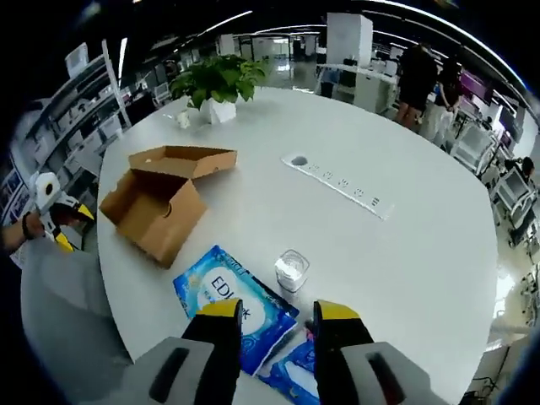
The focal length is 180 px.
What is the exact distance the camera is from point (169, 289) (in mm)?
265

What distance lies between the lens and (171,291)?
263 mm

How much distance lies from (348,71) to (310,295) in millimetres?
4402

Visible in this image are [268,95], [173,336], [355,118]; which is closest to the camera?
[173,336]

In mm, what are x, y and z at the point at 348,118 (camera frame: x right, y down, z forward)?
(298, -410, 616)

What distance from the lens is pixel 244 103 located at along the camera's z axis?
0.79 meters

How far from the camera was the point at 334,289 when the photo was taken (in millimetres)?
254

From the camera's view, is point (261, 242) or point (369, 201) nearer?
point (261, 242)

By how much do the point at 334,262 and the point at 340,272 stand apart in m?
0.02

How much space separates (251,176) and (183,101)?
1305mm

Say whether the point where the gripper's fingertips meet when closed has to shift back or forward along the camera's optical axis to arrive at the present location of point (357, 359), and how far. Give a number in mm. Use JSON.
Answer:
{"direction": "back", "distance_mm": 84}

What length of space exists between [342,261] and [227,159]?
12.68 inches

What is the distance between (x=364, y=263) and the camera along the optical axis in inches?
10.77

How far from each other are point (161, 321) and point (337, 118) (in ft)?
2.73

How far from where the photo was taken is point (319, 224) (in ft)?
1.08

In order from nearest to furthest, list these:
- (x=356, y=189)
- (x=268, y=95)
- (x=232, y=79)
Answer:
(x=356, y=189)
(x=232, y=79)
(x=268, y=95)

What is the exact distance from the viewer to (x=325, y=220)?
0.33 metres

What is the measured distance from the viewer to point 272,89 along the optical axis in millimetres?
961

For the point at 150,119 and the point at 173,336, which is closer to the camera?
the point at 173,336

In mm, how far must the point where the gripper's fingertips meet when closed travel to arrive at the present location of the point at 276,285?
149

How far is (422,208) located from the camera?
1.080 ft

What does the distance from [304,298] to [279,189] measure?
0.23 metres

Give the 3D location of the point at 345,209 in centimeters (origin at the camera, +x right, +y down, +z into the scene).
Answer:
(13.9, -1.6, 34.4)

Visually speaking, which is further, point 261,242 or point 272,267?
point 261,242

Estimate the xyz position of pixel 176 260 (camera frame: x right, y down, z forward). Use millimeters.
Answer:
(-195, 83, 301)

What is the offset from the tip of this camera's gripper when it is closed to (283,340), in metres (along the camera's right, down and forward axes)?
(-0.003, 0.099, 0.058)

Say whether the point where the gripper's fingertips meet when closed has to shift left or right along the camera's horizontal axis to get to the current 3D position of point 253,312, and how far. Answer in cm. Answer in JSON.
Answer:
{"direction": "left", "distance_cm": 4.2}
